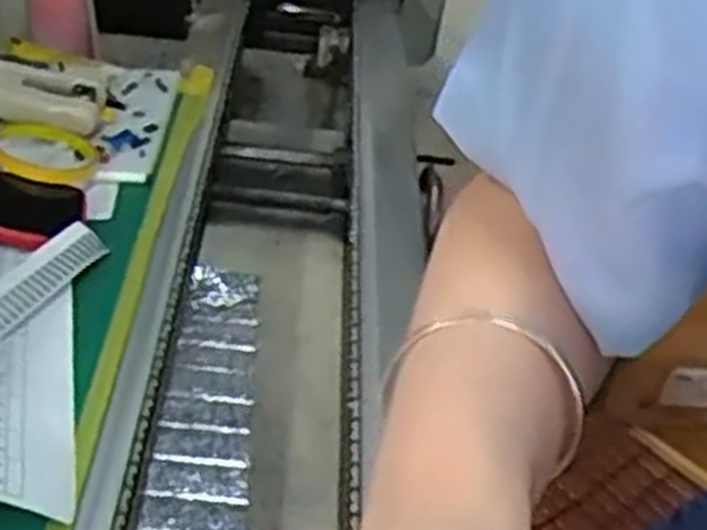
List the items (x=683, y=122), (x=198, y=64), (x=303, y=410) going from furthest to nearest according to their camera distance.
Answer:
(x=198, y=64) > (x=303, y=410) > (x=683, y=122)

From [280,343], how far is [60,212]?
0.20m

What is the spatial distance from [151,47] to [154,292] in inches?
23.26

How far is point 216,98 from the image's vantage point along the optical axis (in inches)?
37.11

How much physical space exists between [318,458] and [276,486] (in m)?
0.05

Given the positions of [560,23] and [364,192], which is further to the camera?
[364,192]

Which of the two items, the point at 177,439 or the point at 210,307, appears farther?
the point at 210,307

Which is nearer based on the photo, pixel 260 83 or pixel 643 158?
pixel 643 158

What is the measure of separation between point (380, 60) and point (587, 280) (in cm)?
85.2

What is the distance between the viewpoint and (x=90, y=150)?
0.81 metres

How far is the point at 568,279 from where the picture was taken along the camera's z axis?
32.4cm

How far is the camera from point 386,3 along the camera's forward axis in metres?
1.18

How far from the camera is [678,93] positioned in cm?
25.8

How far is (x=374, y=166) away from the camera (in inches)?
35.61

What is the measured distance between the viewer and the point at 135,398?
0.61 meters

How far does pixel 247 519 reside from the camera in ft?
2.25

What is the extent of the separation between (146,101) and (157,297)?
0.825 ft

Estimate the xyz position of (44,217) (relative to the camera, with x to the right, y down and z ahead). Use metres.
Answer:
(-0.228, -0.035, 0.760)

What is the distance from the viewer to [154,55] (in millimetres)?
1213

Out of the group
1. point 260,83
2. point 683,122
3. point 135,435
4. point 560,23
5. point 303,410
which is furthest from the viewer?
point 260,83

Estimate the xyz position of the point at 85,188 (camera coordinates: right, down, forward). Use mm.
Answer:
(-202, -58, 776)

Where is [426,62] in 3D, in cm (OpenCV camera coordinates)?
(8.4, -23.9, 127.1)

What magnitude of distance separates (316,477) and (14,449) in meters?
0.27
